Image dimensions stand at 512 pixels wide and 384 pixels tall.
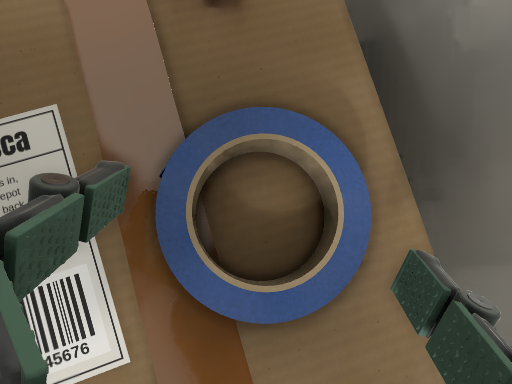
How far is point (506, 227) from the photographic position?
1.072 ft

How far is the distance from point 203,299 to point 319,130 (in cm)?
10.7

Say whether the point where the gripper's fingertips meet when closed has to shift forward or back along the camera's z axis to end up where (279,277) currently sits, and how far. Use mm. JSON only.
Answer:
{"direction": "forward", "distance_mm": 31}

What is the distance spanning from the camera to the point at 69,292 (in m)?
0.187

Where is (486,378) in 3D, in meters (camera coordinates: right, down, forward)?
(0.071, 0.058, 0.108)

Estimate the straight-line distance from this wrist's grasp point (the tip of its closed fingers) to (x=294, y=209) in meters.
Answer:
0.043

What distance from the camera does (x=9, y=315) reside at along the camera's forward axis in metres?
0.069

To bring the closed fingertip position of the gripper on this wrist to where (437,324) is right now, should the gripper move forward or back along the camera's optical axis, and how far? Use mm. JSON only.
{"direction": "back", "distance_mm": 23}

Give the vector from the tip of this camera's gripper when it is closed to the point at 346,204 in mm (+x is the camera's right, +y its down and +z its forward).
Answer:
(43, -12, 15)

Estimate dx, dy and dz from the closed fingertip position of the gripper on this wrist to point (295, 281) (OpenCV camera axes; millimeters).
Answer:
(15, 27, 6)

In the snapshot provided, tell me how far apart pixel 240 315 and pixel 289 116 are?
10.6 cm

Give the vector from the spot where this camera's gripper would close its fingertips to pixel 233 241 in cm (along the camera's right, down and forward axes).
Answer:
(-1.8, 1.0, 3.2)

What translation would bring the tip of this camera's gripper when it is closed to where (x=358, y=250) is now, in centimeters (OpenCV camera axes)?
(4.8, 1.2, 1.2)

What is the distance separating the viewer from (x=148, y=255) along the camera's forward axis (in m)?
0.194

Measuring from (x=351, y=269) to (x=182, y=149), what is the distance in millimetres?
107

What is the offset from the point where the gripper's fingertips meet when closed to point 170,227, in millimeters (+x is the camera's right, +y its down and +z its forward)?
(-48, -1, 4)

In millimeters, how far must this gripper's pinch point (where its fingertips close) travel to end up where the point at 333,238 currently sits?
38

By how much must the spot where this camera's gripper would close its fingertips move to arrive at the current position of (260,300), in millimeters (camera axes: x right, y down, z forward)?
(-3, 35, 3)

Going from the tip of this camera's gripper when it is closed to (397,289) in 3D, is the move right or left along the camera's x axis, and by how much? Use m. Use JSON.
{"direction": "right", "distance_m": 0.064}

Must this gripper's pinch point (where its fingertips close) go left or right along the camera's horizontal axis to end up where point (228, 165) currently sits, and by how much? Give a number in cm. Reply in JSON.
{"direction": "left", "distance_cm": 2.1}
